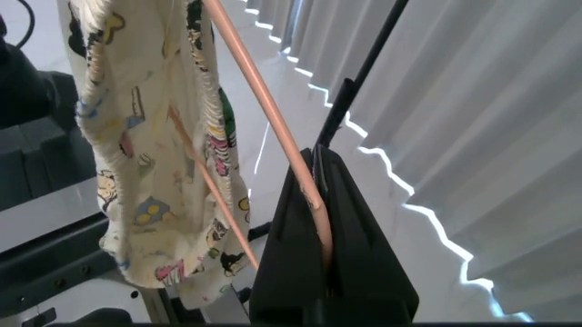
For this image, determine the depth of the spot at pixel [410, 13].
4.2 ft

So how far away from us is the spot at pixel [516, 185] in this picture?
3.7 ft

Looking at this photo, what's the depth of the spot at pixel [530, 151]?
3.5 ft

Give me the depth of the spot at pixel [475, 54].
3.7 ft

